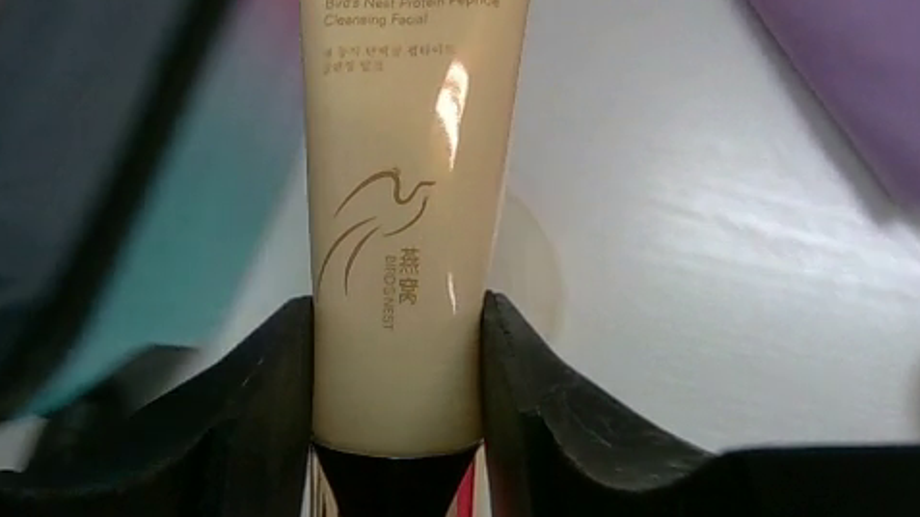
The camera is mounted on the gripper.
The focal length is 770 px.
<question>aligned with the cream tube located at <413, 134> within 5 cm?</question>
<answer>Yep</answer>
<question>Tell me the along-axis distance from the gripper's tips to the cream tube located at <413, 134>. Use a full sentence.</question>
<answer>The fingertips would draw level with the cream tube located at <413, 134> after a forward move of 0.6 in.</answer>
